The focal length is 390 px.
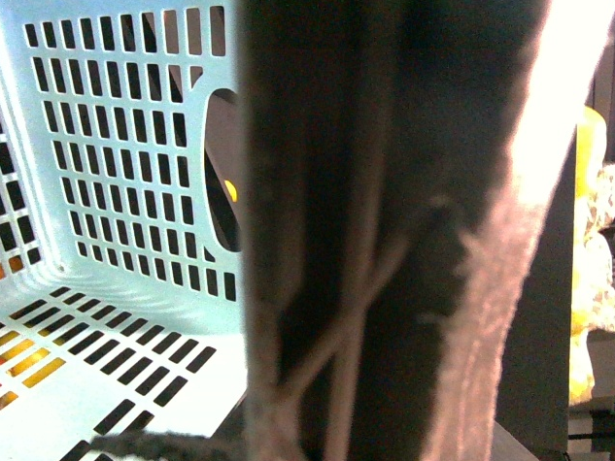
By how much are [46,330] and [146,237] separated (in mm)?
102

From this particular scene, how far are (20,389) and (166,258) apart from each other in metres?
0.123

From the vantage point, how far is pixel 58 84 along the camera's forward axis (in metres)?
0.269

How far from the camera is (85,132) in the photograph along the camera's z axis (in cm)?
27.9

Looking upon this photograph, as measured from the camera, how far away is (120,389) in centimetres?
24.7

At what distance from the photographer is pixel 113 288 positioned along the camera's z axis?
321mm

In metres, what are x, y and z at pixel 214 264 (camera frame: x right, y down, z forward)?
(-0.069, 0.025, 0.286)

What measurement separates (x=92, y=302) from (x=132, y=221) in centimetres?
7.7

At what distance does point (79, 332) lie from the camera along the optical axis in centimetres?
28.6

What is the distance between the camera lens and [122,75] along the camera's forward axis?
0.823ft

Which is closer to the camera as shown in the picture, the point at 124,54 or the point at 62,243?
the point at 124,54

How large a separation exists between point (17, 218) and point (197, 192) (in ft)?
0.530

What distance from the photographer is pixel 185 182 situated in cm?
26.6

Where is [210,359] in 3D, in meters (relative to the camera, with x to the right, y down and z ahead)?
(-0.067, 0.090, 0.267)

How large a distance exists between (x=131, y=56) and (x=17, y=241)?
7.16 inches

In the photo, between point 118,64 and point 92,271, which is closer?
point 118,64

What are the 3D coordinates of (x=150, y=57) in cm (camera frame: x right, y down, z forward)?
(-9.7, -10.7, 24.0)

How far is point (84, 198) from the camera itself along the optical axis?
0.994 feet

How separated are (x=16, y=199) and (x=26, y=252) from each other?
0.046 metres

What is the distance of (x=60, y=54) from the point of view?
259mm
